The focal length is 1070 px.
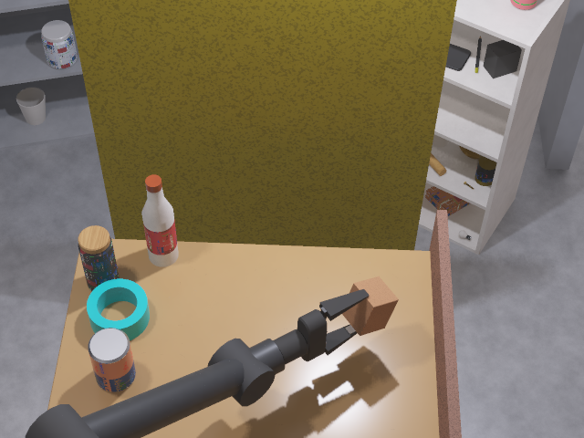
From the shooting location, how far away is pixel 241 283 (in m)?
2.12

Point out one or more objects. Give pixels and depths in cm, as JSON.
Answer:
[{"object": "can", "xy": [111, 359], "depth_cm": 188.3}, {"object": "bottle", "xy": [159, 224], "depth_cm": 203.5}]

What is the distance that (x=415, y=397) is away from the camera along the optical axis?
6.459ft

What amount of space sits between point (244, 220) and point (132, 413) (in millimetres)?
1035

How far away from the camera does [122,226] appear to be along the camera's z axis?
8.471 feet

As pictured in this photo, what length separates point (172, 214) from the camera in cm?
204.5

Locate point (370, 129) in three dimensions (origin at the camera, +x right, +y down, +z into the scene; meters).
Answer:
(0.167, -0.191, 2.279)

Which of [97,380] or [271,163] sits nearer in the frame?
[97,380]

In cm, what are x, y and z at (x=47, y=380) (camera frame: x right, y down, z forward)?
(-62.4, 41.4, 274.9)

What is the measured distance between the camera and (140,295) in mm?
2042

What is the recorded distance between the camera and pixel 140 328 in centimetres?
203.1

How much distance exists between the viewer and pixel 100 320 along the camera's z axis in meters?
2.01

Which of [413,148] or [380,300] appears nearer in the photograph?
[380,300]

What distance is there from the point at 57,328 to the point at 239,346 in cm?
114.9

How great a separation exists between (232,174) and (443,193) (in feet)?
2.90

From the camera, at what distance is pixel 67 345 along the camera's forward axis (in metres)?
2.03

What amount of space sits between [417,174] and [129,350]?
81.7 cm

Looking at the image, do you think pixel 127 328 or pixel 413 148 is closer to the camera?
pixel 127 328
